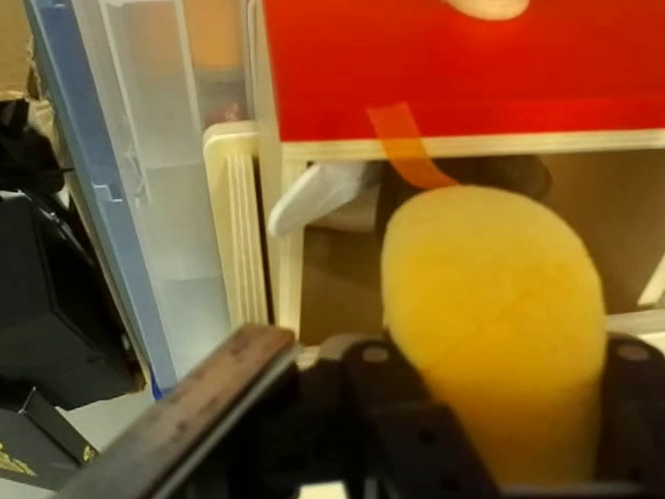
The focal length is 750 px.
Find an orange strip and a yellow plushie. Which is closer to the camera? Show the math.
Orange strip: at (411, 146), depth ≈ 16.6 cm
Yellow plushie: at (494, 307), depth ≈ 12.8 cm
Compare the depths: 12.8 < 16.6
Closer to the camera: yellow plushie
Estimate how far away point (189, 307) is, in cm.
36.7
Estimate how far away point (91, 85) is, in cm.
26.3
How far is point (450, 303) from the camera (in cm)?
13.0
